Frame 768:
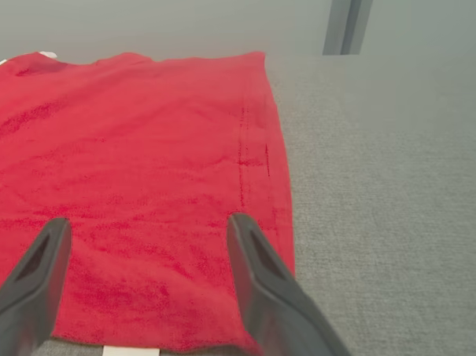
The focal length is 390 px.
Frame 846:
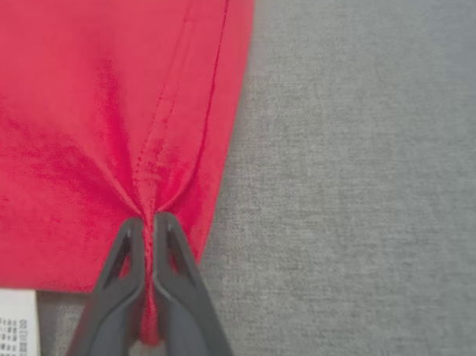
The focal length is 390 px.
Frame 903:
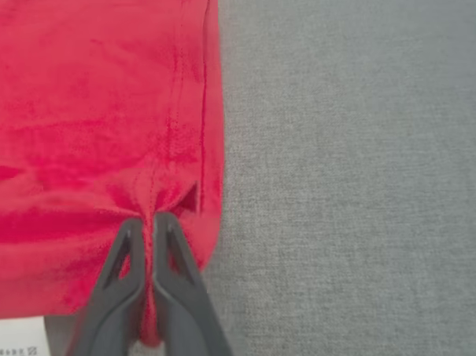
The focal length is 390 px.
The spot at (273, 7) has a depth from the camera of 24.0 cm.
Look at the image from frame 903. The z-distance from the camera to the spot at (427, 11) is 23.6 cm.
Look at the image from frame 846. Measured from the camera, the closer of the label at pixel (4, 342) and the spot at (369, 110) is the label at pixel (4, 342).
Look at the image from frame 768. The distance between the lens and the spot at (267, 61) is 42.5 cm.
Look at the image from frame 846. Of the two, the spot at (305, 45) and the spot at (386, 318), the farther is the spot at (305, 45).
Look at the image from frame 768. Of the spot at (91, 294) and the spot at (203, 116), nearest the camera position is the spot at (91, 294).
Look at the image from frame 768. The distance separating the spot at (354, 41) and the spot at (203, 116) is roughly 52.9 cm.
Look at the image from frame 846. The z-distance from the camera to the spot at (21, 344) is 9.9 cm.
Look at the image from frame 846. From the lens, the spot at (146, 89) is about 14.7 cm away.
